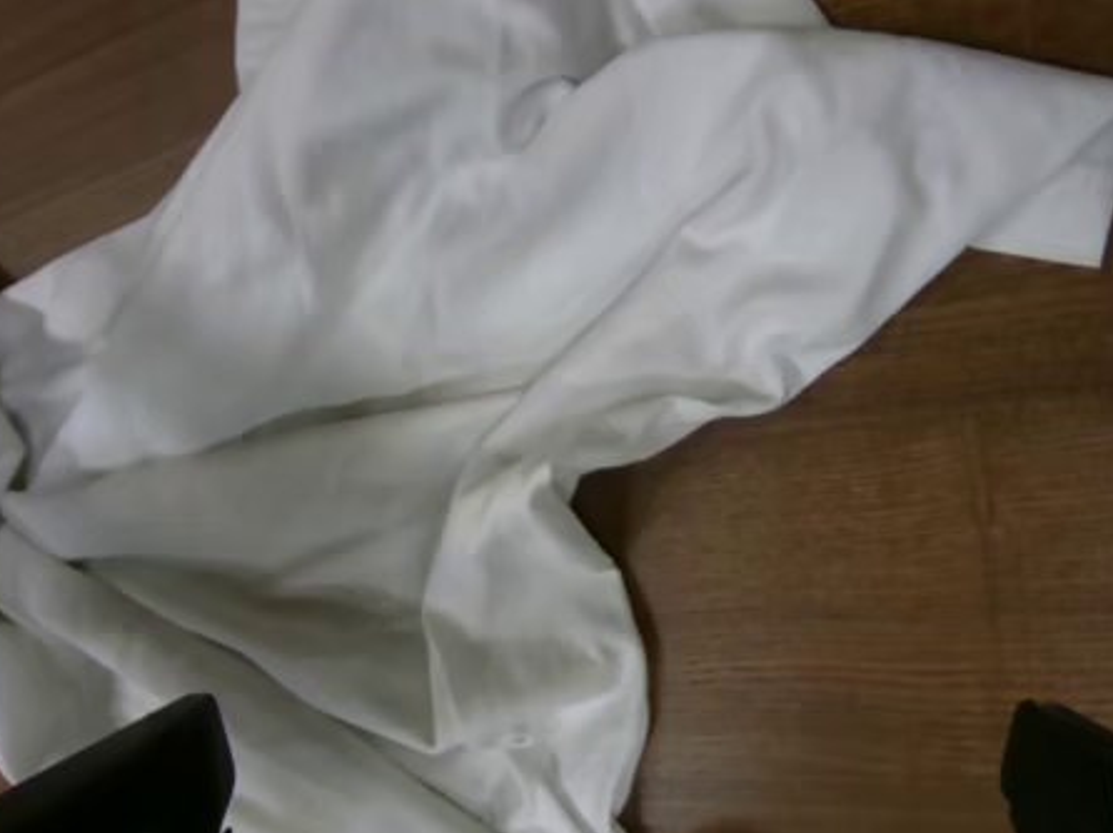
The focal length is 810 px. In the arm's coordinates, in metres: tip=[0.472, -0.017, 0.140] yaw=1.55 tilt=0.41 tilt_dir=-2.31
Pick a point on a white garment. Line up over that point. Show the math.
White garment: pixel (545, 220)
Spot straight below the gripper: (795, 481)
Error right in the picture ≈ -0.079 m
Error up in the picture ≈ 0.075 m
Picture right, in the arm's axes = (cos(yaw), sin(yaw)) = (cos(1.55), sin(1.55)) = (0.021, 1.000)
Picture up, in the arm's axes = (-sin(yaw), cos(yaw)) = (-1.000, 0.021)
Move = error right * picture right + error up * picture up = -0.079 * (0.021, 1.000) + 0.075 * (-1.000, 0.021) = (-0.077, -0.077) m
New position = tip + move = (0.472, -0.017) + (-0.077, -0.077) = (0.395, -0.094) m
Length of the move = sqrt((-0.077)^2 + (-0.077)^2) = 0.109 m
Lined up to begin with (within 0.02 m)? 0.109 >= 0.02, so no
